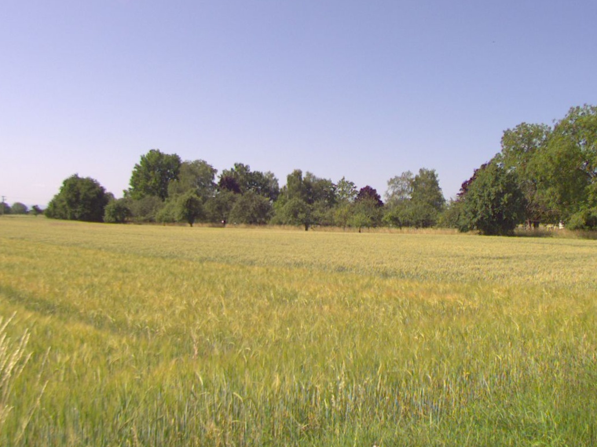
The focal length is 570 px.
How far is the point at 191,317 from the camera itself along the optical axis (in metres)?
9.47

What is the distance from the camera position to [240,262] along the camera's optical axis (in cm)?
2203

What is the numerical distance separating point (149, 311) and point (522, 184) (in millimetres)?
70893

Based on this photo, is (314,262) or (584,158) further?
(584,158)

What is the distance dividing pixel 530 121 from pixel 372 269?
6450 cm

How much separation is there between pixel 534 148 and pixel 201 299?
71730mm

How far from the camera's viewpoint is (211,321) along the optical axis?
29.9ft

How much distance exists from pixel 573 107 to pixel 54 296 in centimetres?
6141

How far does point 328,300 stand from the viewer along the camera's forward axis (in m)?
11.1

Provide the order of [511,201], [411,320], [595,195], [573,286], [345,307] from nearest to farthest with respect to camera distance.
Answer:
1. [411,320]
2. [345,307]
3. [573,286]
4. [595,195]
5. [511,201]

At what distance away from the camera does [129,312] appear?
35.5 feet

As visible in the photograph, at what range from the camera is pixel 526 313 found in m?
8.47

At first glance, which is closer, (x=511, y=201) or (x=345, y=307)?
(x=345, y=307)

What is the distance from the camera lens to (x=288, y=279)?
15602 mm

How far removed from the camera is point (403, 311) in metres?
9.33

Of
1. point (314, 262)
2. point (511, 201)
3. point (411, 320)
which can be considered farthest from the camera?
point (511, 201)

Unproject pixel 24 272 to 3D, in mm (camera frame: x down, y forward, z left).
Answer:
(1484, 18391, 8533)

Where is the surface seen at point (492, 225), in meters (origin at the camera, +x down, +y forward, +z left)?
(0.26, 60.72, -20.84)

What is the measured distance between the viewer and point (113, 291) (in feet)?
44.5

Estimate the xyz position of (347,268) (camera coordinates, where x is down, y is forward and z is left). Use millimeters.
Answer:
(1507, 19931, -1710)

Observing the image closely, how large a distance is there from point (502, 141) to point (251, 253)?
61904mm

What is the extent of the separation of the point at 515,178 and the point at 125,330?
59224mm

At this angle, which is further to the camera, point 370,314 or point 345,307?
point 345,307
